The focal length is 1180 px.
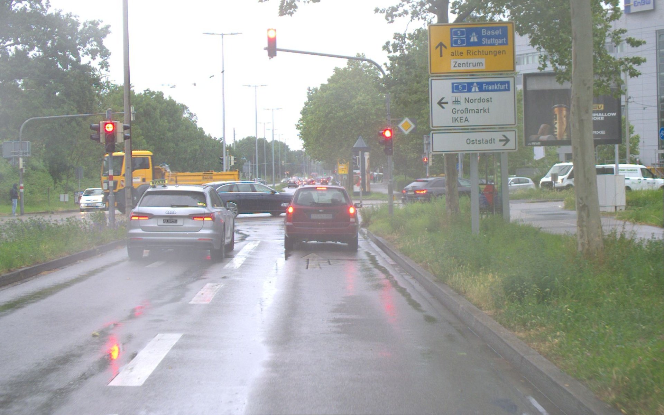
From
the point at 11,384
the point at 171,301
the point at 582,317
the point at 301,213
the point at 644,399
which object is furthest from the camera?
the point at 301,213

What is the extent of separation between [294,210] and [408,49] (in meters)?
4.46

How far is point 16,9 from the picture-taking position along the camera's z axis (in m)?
79.3

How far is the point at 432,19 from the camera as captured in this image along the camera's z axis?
26723mm

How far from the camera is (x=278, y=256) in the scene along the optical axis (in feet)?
88.7

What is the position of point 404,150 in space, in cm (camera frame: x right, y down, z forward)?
(170, -119, 2697)

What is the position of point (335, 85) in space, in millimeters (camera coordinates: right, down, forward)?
(142, -2650, 26883)

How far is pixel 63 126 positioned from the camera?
78.4 meters

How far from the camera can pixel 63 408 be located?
7941mm

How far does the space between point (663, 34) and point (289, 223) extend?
9225 mm

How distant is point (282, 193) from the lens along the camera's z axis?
88.2 feet

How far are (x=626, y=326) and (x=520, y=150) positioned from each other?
16.4 metres

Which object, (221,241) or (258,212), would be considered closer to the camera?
(221,241)

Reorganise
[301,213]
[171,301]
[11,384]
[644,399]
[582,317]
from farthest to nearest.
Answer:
1. [301,213]
2. [171,301]
3. [582,317]
4. [11,384]
5. [644,399]

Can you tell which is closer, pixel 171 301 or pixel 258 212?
pixel 171 301

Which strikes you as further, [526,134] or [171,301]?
[526,134]

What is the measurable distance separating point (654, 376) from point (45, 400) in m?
4.08

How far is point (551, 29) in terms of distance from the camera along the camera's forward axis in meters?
26.3

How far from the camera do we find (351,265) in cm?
2688

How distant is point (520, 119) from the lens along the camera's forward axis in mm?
26683

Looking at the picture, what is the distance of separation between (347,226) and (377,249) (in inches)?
42.4

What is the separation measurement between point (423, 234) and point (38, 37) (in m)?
57.2

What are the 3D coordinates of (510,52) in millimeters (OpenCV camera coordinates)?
(4060, -3363, 26652)
